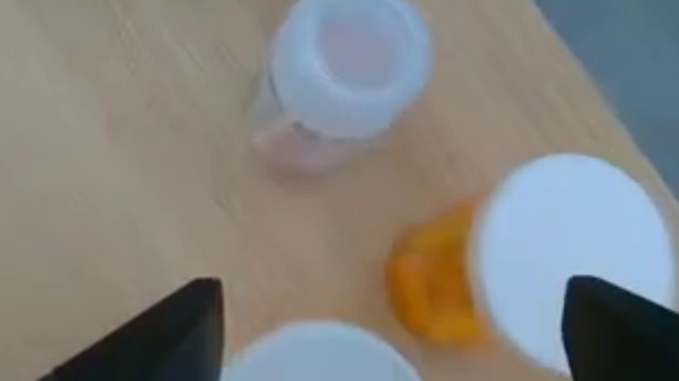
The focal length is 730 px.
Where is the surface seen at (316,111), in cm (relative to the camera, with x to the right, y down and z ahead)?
(-0.5, -1.7, 16.1)

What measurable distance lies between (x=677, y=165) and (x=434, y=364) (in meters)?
1.457

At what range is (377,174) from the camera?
0.214 metres

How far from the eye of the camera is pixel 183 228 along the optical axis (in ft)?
0.644

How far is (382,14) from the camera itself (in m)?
0.153

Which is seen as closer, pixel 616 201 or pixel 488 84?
pixel 616 201

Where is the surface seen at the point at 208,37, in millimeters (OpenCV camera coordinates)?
(-38, -44, 208)

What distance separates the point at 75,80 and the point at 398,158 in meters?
0.093

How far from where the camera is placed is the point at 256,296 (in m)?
0.198

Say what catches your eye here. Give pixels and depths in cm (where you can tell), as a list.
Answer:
- orange white-capped bottle (524, 269): 14.7 cm
- clear bottle (344, 66)

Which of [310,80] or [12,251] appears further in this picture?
[12,251]

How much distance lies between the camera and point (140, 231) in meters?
0.193

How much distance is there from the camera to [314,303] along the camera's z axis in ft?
0.663

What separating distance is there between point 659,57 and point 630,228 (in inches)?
60.28

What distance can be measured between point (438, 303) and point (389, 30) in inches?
3.24

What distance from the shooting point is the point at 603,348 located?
9.4cm

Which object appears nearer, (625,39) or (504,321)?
(504,321)

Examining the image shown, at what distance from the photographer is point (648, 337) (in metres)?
0.086
